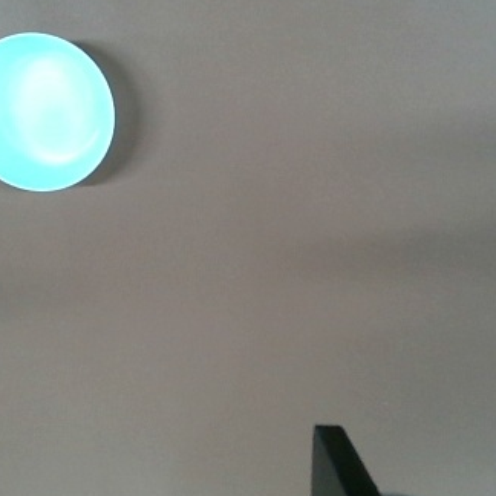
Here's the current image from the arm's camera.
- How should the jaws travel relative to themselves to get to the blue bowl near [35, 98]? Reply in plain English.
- 10.8 cm to the left, 12.3 cm up and 33.9 cm forward from the fingertips.
